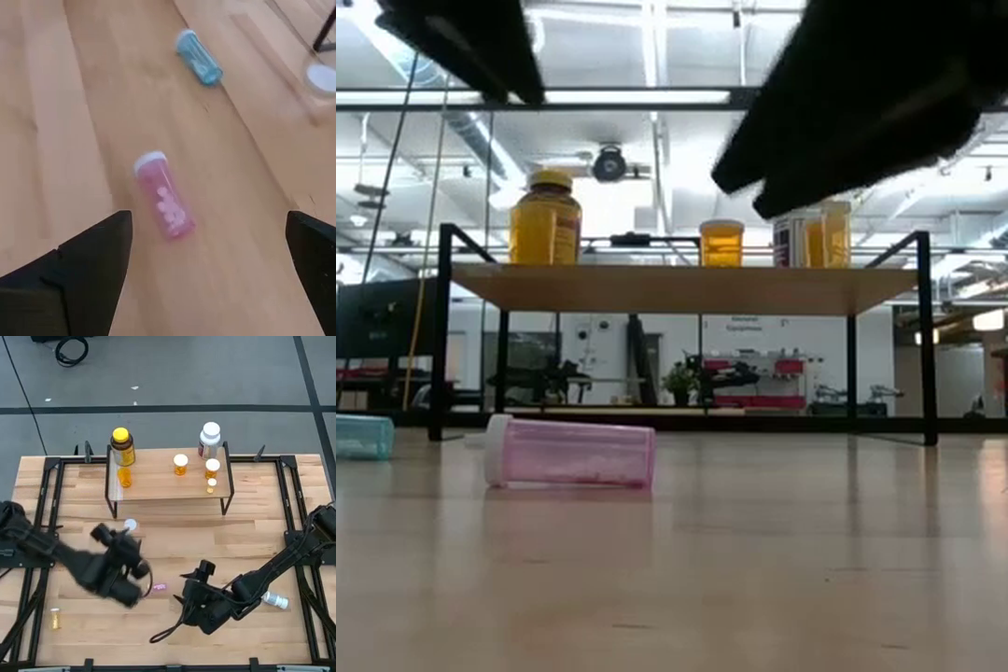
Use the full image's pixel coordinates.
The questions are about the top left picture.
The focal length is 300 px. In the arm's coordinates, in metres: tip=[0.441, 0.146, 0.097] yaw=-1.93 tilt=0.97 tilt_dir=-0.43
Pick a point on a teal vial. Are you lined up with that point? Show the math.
Teal vial: pixel (199, 57)
Going straight down, the gripper lands at: (182, 291)
Offset right in the image ≈ 0.014 m
Offset up in the image ≈ 0.230 m
Image right, in the arm's axes = (cos(yaw), sin(yaw)) = (cos(-1.93), sin(-1.93)) = (-0.352, -0.936)
Image up, in the arm's axes = (-sin(yaw), cos(yaw)) = (0.936, -0.352)
Move = offset right × image right + offset up × image up = 0.014 × (-0.352, -0.936) + 0.230 × (0.936, -0.352) = (0.210, -0.094) m
Goal = tip + move = (0.441, 0.146) + (0.210, -0.094) = (0.651, 0.052) m
Distance to move = √(0.210² + (-0.094)²) = 0.230 m
Lined up (within 0.02 m)? 0.230 ≥ 0.02, so no
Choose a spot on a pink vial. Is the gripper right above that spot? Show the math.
Pink vial: pixel (164, 198)
Going straight down, the gripper lands at: (182, 291)
Offset right in the image ≈ -0.015 m
Offset up in the image ≈ 0.065 m
Image right, in the arm's axes = (cos(yaw), sin(yaw)) = (cos(-1.93), sin(-1.93)) = (-0.352, -0.936)
Image up, in the arm's axes = (-sin(yaw), cos(yaw)) = (0.936, -0.352)
Move = offset right × image right + offset up × image up = -0.015 × (-0.352, -0.936) + 0.065 × (0.936, -0.352) = (0.066, -0.009) m
Goal = tip + move = (0.441, 0.146) + (0.066, -0.009) = (0.507, 0.137) m
Distance to move = √(0.066² + (-0.009)²) = 0.067 m
Lined up (within 0.02 m)? 0.067 ≥ 0.02, so no
